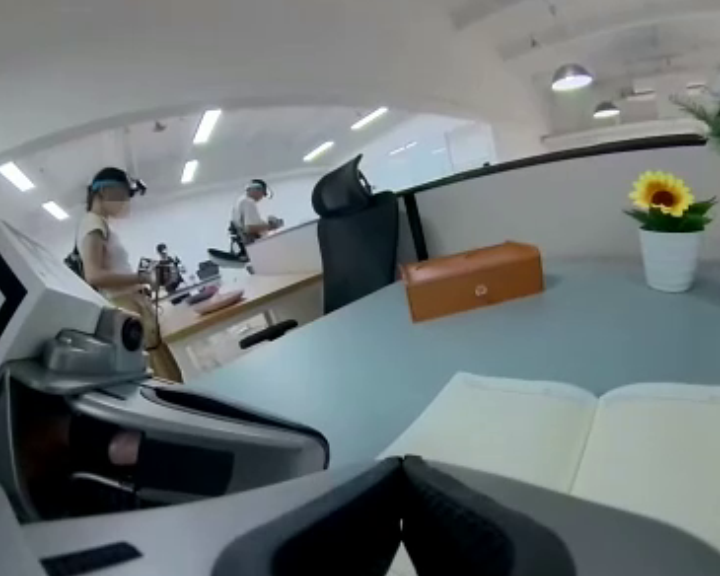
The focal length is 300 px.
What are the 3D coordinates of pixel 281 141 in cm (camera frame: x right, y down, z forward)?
(-133.2, -240.7, 470.1)

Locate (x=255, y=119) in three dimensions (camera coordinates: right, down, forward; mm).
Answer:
(-1570, -2456, 4073)

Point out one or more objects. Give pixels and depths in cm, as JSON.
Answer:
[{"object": "book", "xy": [628, 454], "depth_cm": 13.5}]

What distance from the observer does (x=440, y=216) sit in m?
0.889

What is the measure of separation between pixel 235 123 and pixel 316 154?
4.950ft

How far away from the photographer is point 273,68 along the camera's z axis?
2.349 meters

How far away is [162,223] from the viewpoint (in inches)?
177.27

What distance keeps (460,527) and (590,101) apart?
670.1 cm

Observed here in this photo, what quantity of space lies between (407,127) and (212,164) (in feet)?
11.015

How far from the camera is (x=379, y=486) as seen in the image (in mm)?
83

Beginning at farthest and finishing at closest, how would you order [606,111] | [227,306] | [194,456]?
[606,111], [227,306], [194,456]

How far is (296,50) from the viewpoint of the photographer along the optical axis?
242.6 centimetres

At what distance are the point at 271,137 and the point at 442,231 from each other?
4.684 metres

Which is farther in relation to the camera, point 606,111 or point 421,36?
point 606,111

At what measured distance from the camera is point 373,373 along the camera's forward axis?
1.220 ft

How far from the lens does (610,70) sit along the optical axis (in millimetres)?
3315

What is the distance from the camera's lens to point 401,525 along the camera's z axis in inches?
3.49

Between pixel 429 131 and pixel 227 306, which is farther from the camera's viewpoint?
pixel 429 131
